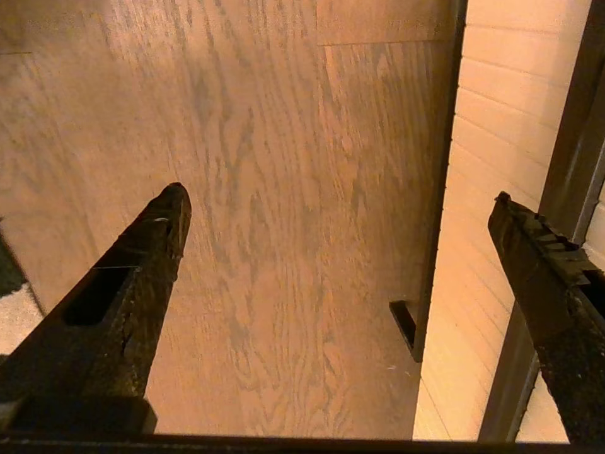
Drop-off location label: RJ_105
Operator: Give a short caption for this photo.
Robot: Open gripper above a wood-grain floor
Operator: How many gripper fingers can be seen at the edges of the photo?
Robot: There are two gripper fingers in view.
Operator: Depth of the point at (362, 147) from the viewer?
Robot: 0.441 meters
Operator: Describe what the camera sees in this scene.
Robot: The view shows a brown wood-grain surface with a pale, panelled surface and dark trim along the right side. Two dark gripper fingers reach in from the left and right edges. A small dark object sits near the lower right of the wood, and a bit of light, carpet-like material shows at the far left.
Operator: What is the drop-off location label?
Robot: RJ_105
Operator: For the log: distance between the point at (226, 174) and the wooden floor located at (253, 190)?
Robot: 0.034 meters
